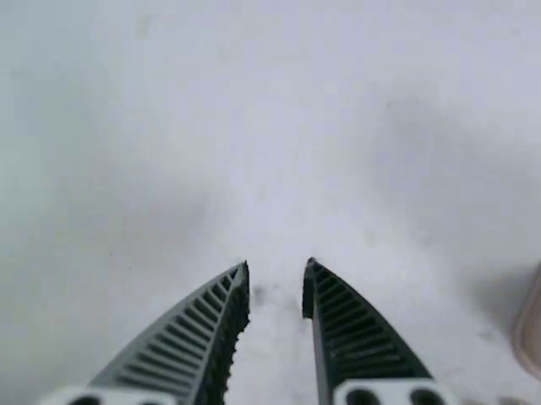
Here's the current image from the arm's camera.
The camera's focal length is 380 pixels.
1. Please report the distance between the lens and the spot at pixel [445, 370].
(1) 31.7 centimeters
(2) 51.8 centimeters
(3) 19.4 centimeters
(3) 19.4 centimeters
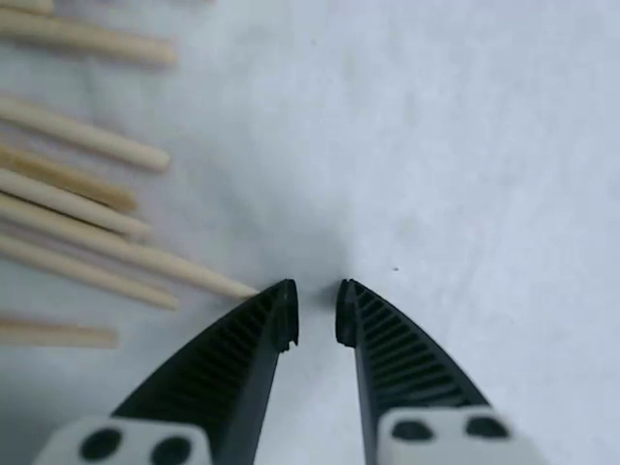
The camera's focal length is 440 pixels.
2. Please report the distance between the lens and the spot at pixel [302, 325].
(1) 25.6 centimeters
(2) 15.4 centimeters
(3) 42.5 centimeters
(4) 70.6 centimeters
(2) 15.4 centimeters
